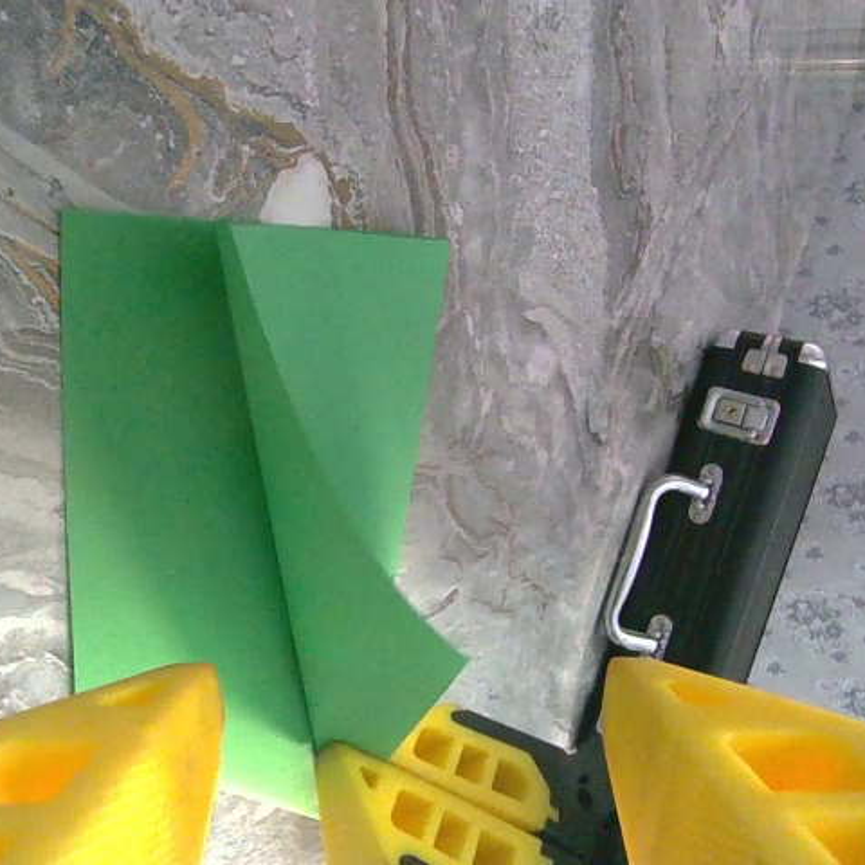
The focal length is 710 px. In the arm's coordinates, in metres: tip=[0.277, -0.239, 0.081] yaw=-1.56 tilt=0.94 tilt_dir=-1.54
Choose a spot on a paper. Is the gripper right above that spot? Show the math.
Paper: pixel (166, 487)
Going straight down, the gripper lands at: (116, 537)
Error right in the image: about 0.011 m
Error up in the image: about 0.005 m
Image right, in the arm's axes = (cos(yaw), sin(yaw)) = (cos(-1.56), sin(-1.56)) = (0.011, -1.000)
Image up, in the arm's axes = (-sin(yaw), cos(yaw)) = (1.000, 0.011)
Move = error right * image right + error up * image up = 0.011 * (0.011, -1.000) + 0.005 * (1.000, 0.011) = (0.005, -0.011) m
New position = tip + move = (0.277, -0.239) + (0.005, -0.011) = (0.282, -0.250) m
Length of the move = sqrt(0.005^2 + (-0.011)^2) = 0.012 m
Lined up (within 0.02 m)? 0.012 < 0.02, so yes
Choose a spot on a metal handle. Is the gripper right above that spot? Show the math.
Metal handle: pixel (640, 546)
Going straight down, the gripper lands at: (116, 537)
Error right in the image: about 0.296 m
Error up in the image: about -0.158 m
Image right, in the arm's axes = (cos(yaw), sin(yaw)) = (cos(-1.56), sin(-1.56)) = (0.011, -1.000)
Image up, in the arm's axes = (-sin(yaw), cos(yaw)) = (1.000, 0.011)
Move = error right * image right + error up * image up = 0.296 * (0.011, -1.000) + (-0.158) * (1.000, 0.011) = (-0.155, -0.298) m
New position = tip + move = (0.277, -0.239) + (-0.155, -0.298) = (0.122, -0.537) m
Length of the move = sqrt((-0.155)^2 + (-0.298)^2) = 0.336 m
Lined up (within 0.02 m)? 0.336 >= 0.02, so no
